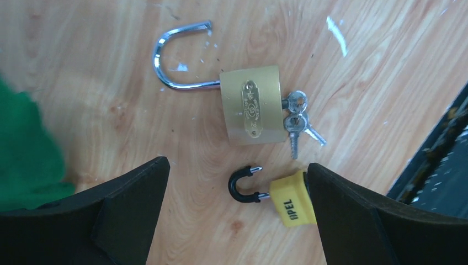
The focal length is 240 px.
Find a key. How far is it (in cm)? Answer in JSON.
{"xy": [294, 102], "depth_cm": 20.6}
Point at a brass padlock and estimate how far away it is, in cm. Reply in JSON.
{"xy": [250, 91], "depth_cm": 19.9}
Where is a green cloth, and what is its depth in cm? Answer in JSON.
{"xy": [33, 186], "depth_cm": 20.4}
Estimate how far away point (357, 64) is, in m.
0.197
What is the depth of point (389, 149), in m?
0.213
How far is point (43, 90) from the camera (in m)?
0.243
